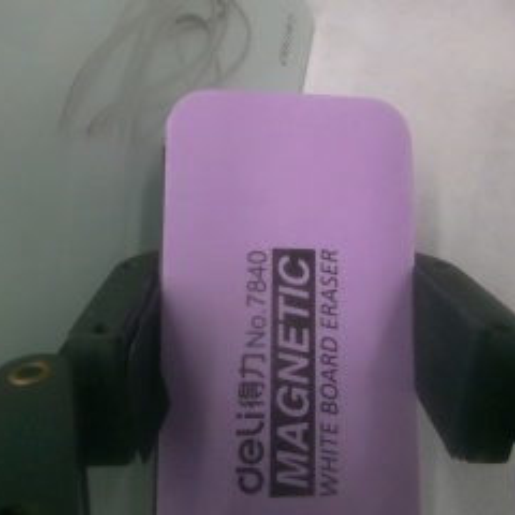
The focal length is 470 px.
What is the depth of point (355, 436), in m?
0.077
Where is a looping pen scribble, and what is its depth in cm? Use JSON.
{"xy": [211, 22], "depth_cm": 13.5}
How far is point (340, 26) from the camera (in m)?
0.176
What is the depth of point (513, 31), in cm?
15.8
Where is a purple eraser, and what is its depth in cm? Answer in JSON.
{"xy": [288, 434], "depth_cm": 7.6}
